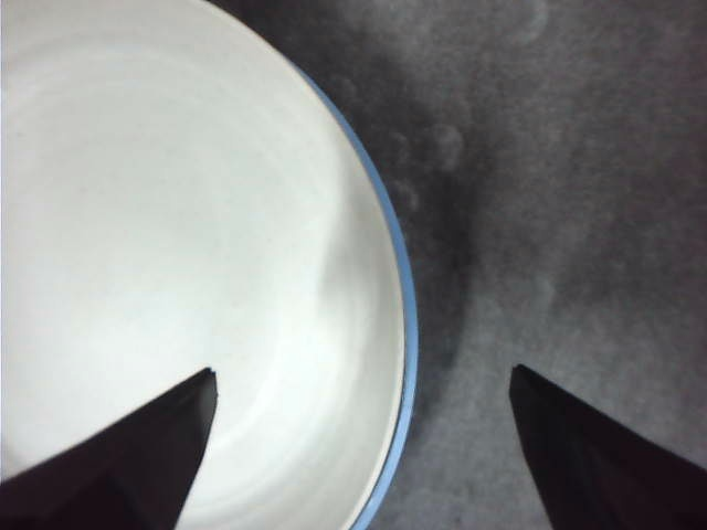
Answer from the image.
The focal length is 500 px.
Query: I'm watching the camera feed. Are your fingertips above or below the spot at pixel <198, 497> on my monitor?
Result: The fingertips appear above the spot at pixel <198, 497> in the frame.
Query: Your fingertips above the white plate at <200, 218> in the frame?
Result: No.
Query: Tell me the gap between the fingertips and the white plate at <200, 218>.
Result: My estimate: 9.0 centimetres.
